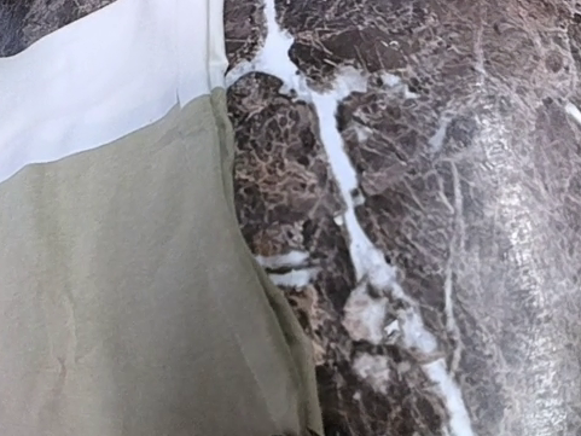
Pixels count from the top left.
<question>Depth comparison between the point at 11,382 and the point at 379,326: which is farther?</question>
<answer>the point at 11,382</answer>
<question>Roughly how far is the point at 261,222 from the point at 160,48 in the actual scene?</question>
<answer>7.7 cm</answer>
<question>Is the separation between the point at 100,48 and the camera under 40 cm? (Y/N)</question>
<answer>Y</answer>
